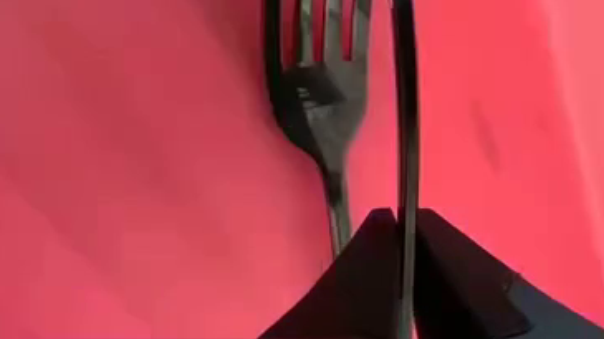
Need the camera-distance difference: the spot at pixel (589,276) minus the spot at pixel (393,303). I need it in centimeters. 11.3 centimetres
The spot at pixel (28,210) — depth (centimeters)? 12.0 centimetres
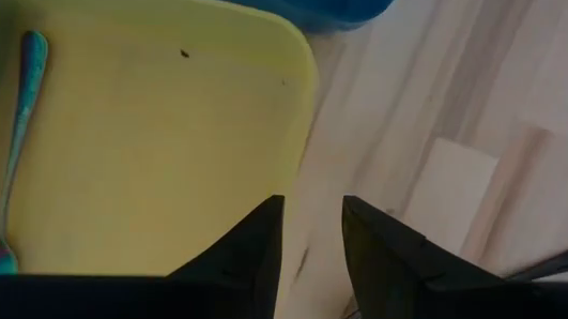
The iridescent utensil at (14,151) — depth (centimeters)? 20.2 centimetres
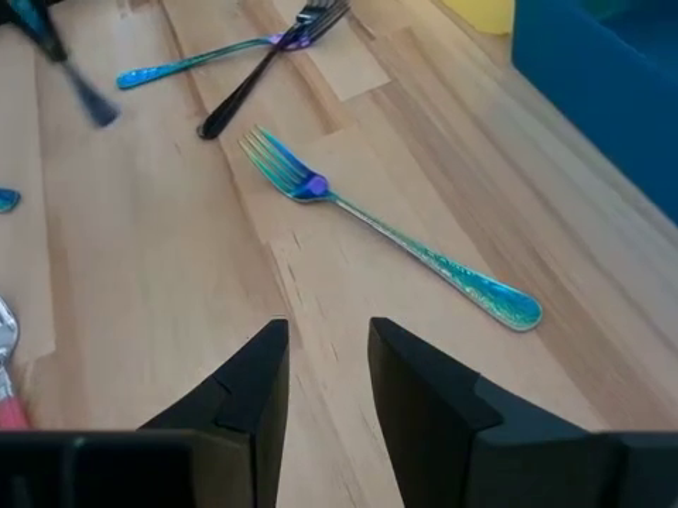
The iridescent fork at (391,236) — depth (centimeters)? 27.2 centimetres
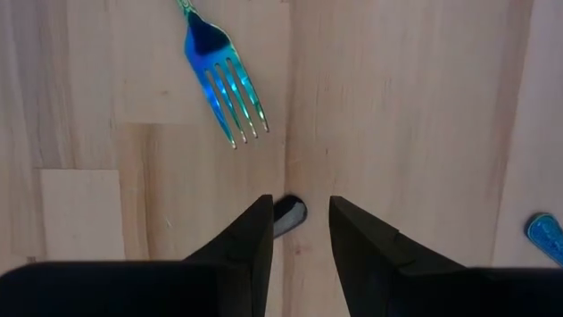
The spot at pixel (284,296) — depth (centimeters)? 17.8 centimetres
